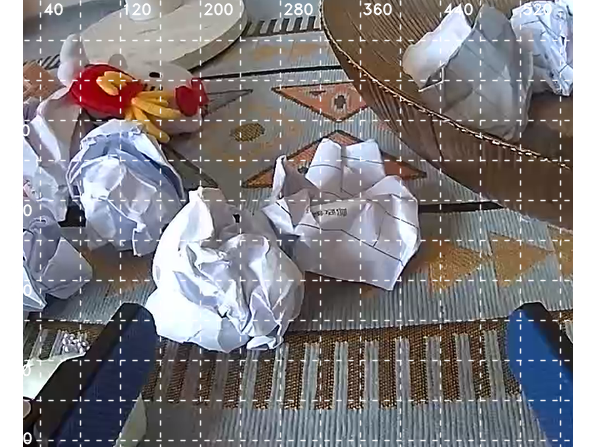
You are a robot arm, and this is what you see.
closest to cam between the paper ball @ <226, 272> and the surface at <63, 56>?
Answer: the paper ball @ <226, 272>
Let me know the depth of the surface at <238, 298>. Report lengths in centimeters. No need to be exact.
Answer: approximately 14 cm
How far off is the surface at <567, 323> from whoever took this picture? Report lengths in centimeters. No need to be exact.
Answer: approximately 15 cm
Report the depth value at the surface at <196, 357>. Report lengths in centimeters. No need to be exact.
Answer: approximately 17 cm
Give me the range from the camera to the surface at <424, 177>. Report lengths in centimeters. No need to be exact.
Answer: approximately 22 cm
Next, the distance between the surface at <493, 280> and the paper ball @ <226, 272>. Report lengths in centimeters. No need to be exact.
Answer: approximately 10 cm
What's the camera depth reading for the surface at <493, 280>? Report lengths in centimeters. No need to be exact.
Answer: approximately 17 cm
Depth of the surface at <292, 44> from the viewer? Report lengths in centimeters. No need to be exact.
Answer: approximately 32 cm
